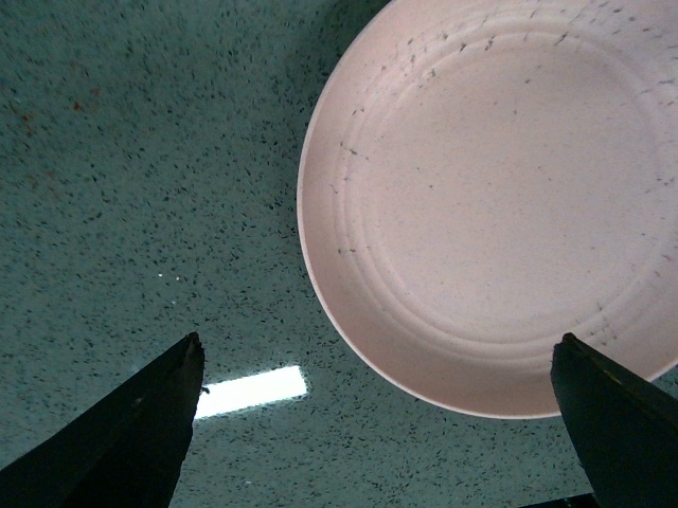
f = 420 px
How far off is the spot at pixel (83, 174) from whoever took this picture?
=> 22.5 cm.
Looking at this photo, what's the depth of the spot at pixel (220, 207)?
=> 22.9 cm.
What distance is there between the spot at pixel (83, 174) and the spot at pixel (321, 77)?
=> 13.7 cm.
how far is it the spot at pixel (491, 267) to the spot at pixel (220, 207)
=> 15.0 cm.
Estimate the camera's range to the spot at pixel (529, 279).
=> 23.0 cm.
